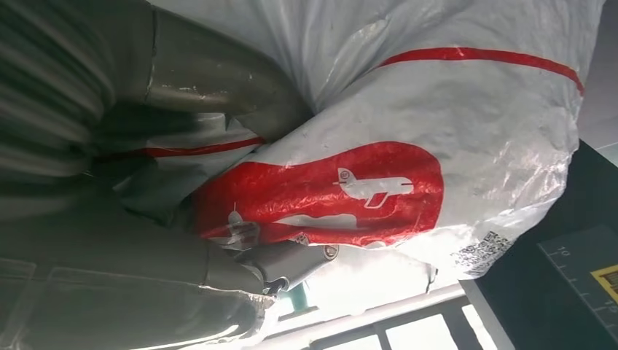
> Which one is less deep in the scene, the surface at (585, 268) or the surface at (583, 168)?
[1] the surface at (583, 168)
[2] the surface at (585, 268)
2
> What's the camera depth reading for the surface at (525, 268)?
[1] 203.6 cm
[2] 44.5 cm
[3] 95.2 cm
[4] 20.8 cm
4
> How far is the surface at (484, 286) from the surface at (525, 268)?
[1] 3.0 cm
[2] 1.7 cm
1
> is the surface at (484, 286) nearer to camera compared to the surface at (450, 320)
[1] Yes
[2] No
1
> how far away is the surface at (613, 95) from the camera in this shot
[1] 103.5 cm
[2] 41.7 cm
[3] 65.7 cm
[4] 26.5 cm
4
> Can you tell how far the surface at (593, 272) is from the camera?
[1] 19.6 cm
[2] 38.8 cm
1
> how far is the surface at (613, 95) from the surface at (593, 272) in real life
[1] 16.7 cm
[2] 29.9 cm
1
